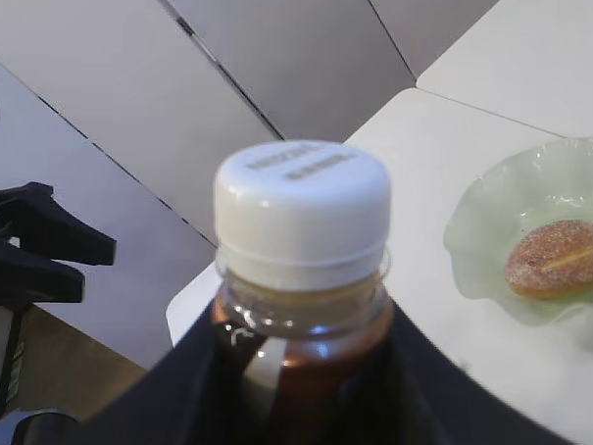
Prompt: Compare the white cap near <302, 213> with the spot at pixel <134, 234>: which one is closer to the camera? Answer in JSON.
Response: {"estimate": "white cap near <302, 213>"}

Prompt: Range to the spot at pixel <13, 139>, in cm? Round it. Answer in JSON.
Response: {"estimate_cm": 126}

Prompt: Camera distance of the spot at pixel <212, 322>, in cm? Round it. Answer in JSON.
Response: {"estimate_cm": 10}

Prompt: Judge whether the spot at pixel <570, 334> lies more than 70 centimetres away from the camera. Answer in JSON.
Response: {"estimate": false}

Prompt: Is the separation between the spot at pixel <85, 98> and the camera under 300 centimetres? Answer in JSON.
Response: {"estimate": true}

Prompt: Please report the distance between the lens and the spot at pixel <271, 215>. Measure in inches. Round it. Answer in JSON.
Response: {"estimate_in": 3}

